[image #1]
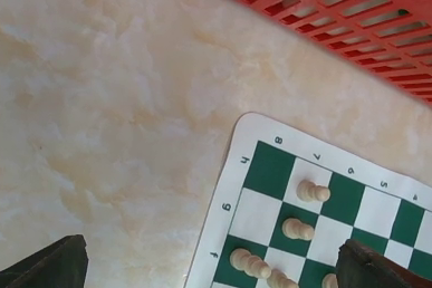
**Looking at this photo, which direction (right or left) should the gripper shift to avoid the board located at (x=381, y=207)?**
left

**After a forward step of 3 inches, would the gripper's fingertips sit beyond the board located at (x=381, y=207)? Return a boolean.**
false

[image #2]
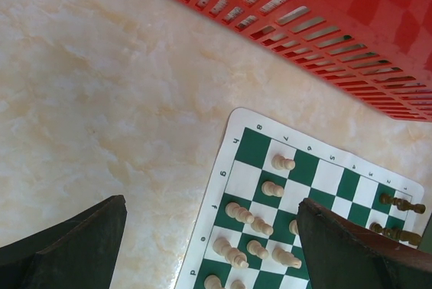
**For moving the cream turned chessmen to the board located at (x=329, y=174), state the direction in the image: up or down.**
up

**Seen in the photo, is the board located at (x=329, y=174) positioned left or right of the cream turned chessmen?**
right

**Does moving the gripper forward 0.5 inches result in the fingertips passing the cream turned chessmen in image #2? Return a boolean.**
false

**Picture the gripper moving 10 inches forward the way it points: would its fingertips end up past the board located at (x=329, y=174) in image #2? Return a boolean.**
true

